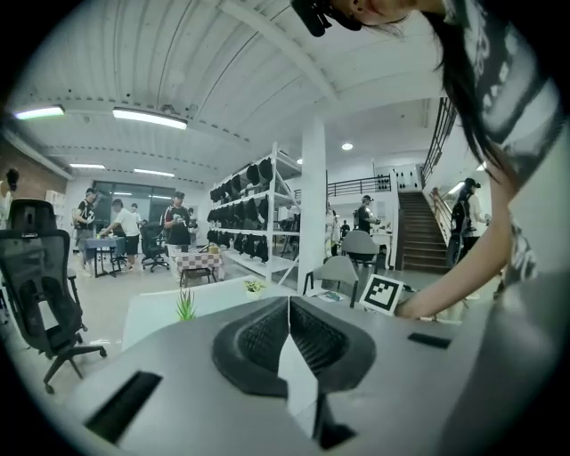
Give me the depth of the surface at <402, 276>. Somewhere near 2.04m.
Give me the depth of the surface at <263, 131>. Somewhere near 2.28m.
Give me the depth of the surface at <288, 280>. Somewhere near 2.12m.
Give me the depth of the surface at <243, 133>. Somewhere near 2.31m.
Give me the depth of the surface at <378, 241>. Somewhere near 2.67m.
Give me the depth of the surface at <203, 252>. Somewhere near 1.89m.
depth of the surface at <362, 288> Around 1.80m.
